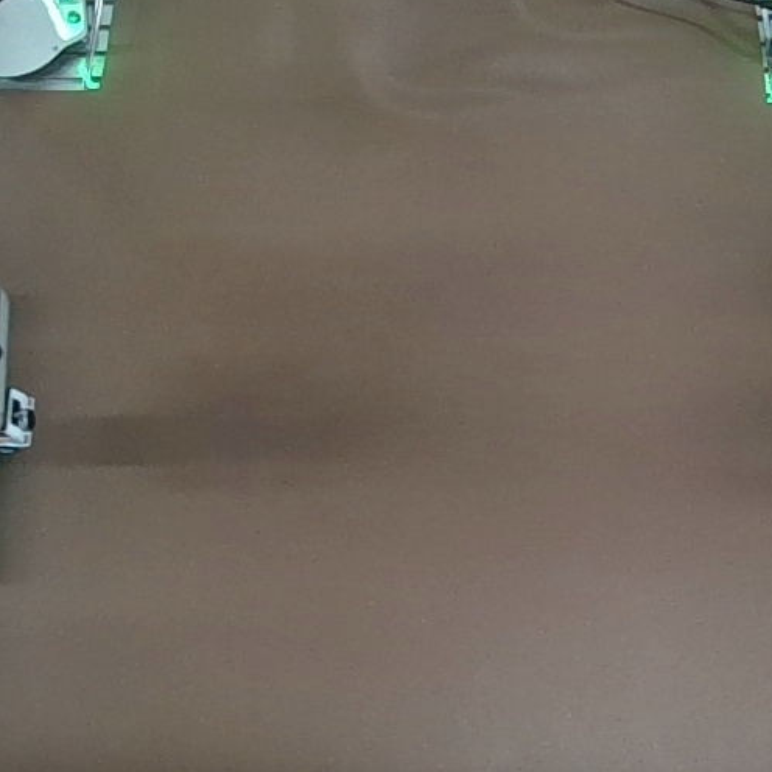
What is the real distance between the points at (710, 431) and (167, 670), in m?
0.63
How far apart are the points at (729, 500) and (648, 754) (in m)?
0.28
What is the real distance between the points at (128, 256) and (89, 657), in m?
0.46
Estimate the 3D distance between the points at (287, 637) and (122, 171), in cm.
59.1
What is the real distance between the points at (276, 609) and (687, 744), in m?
0.43
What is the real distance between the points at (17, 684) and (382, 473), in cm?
42.5
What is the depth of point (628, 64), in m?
1.25
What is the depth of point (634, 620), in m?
1.04
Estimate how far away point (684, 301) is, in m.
1.16
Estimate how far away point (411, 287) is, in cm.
116.5
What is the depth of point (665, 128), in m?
1.23
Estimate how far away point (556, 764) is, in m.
1.00
